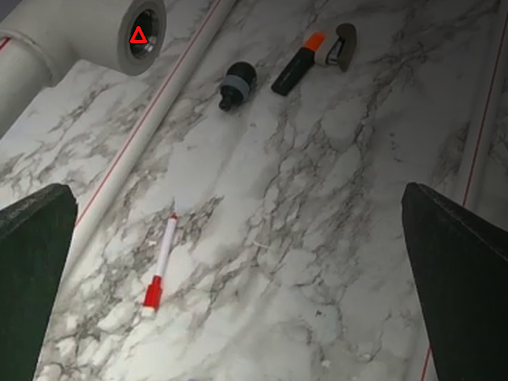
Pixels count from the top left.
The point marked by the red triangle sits 5 in from the gripper's fingertips.
